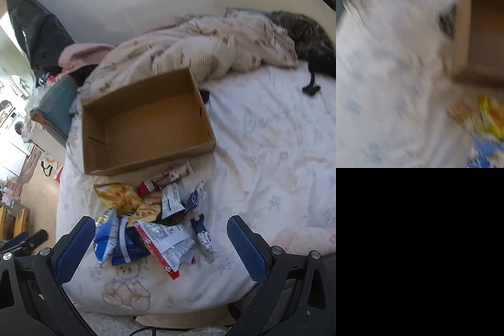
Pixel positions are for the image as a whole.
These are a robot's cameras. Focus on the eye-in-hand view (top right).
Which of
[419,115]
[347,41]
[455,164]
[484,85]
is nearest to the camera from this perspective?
[455,164]

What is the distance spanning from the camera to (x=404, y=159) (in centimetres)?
24.4

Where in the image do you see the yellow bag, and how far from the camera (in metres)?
[495,121], 0.232 metres

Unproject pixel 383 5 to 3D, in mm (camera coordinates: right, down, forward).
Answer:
(-98, -212, 475)

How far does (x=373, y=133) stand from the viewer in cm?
26.5

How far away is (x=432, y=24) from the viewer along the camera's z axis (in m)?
0.430

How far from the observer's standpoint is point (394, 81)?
32.0 cm

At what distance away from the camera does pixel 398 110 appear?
0.289 m

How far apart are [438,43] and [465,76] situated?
132 millimetres

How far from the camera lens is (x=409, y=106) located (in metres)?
0.292

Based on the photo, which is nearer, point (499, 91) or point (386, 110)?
point (386, 110)

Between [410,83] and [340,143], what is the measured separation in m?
0.148

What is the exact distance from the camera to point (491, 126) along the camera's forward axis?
23.5 centimetres

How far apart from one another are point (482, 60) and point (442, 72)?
0.081 m

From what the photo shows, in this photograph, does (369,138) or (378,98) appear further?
(378,98)

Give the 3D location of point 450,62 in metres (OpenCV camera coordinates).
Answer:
(0.056, -0.041, 0.354)

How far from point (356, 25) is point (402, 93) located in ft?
0.749

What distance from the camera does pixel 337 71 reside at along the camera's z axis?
13.42 inches
